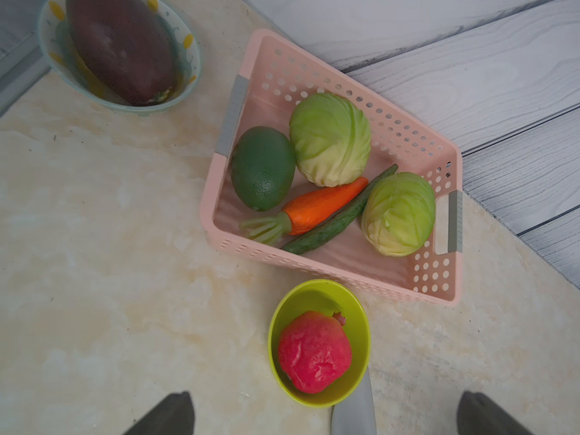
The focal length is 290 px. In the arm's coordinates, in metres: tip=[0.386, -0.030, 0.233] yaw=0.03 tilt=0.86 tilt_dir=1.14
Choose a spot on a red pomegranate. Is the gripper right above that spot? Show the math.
Red pomegranate: at (314, 352)
Going straight down, the gripper lands at: (213, 348)
Gap right in the image ≈ 0.074 m
Gap up in the image ≈ -0.002 m
Image right, in the arm's axes = (cos(yaw), sin(yaw)) = (cos(0.03), sin(0.03)) = (1.000, 0.030)
Image up, in the arm's axes = (-sin(yaw), cos(yaw)) = (-0.030, 1.000)
Move = gap right × image right + gap up × image up = 0.074 × (1.000, 0.030) + (-0.002) × (-0.030, 1.000) = (0.074, 0.000) m
Target = tip + move = (0.386, -0.030) + (0.074, 0.000) = (0.460, -0.030) m
Distance to move = √(0.074² + 0.000²) = 0.074 m
Lined up (within 0.02 m)? 0.074 ≥ 0.02, so no
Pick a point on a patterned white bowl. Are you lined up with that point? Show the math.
Patterned white bowl: at (51, 56)
Going straight down, the gripper lands at: (213, 348)
Gap right in the image ≈ -0.148 m
Gap up in the image ≈ 0.208 m
Image right, in the arm's axes = (cos(yaw), sin(yaw)) = (cos(0.03), sin(0.03)) = (1.000, 0.030)
Image up, in the arm's axes = (-sin(yaw), cos(yaw)) = (-0.030, 1.000)
Move = gap right × image right + gap up × image up = -0.148 × (1.000, 0.030) + 0.208 × (-0.030, 1.000) = (-0.154, 0.204) m
Target = tip + move = (0.386, -0.030) + (-0.154, 0.204) = (0.232, 0.174) m
Distance to move = √((-0.154)² + 0.204²) = 0.256 m
Lined up (within 0.02 m)? 0.256 ≥ 0.02, so no
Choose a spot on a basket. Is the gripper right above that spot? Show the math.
Basket: at (341, 273)
Going straight down, the gripper lands at: (213, 348)
Gap right in the image ≈ 0.102 m
Gap up in the image ≈ 0.064 m
Image right, in the arm's axes = (cos(yaw), sin(yaw)) = (cos(0.03), sin(0.03)) = (1.000, 0.030)
Image up, in the arm's axes = (-sin(yaw), cos(yaw)) = (-0.030, 1.000)
Move = gap right × image right + gap up × image up = 0.102 × (1.000, 0.030) + 0.064 × (-0.030, 1.000) = (0.100, 0.067) m
Target = tip + move = (0.386, -0.030) + (0.100, 0.067) = (0.486, 0.037) m
Distance to move = √(0.100² + 0.067²) = 0.120 m
Lined up (within 0.02 m)? 0.120 ≥ 0.02, so no
